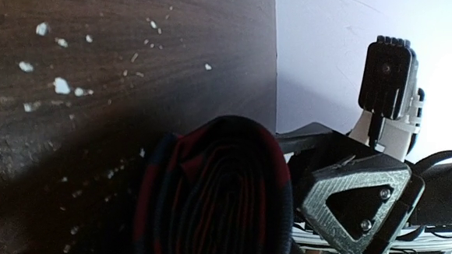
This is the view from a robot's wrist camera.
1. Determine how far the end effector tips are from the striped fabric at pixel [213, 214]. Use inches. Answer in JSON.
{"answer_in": 0.7}
